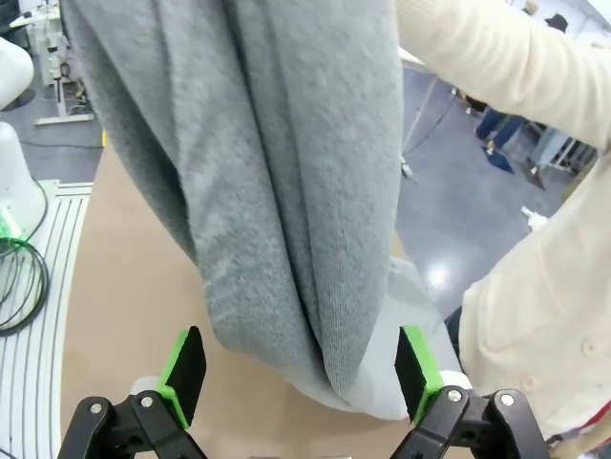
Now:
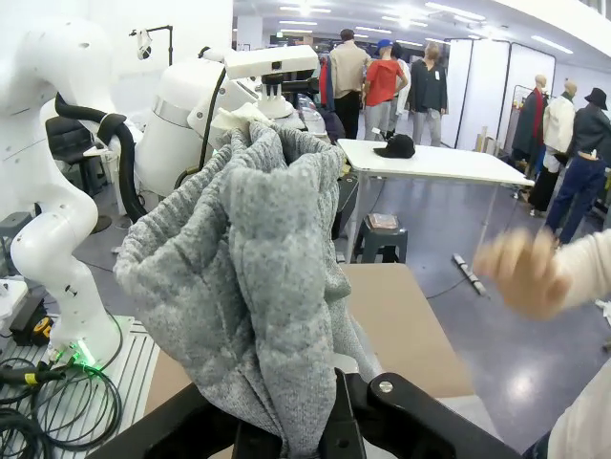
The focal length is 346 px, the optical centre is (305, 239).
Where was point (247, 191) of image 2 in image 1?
moved
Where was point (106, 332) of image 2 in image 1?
[31, 198]
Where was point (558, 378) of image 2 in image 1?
[478, 271]
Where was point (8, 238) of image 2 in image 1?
out of view
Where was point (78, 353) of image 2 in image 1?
[3, 225]
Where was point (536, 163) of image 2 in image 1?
hidden
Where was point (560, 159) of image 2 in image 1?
hidden
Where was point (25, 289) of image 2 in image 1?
out of view
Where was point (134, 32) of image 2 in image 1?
out of view
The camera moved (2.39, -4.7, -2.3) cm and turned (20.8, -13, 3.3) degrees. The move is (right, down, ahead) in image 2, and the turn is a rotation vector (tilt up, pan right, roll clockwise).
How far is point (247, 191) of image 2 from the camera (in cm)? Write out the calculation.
Match in image 1: it moved, so can't triangulate
Estimated depth ≈ 6.8 cm
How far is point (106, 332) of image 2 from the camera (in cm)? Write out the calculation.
Match in image 1: (31, 198)
Lens distortion: too large to triangulate
Estimated depth ≈ 72.7 cm
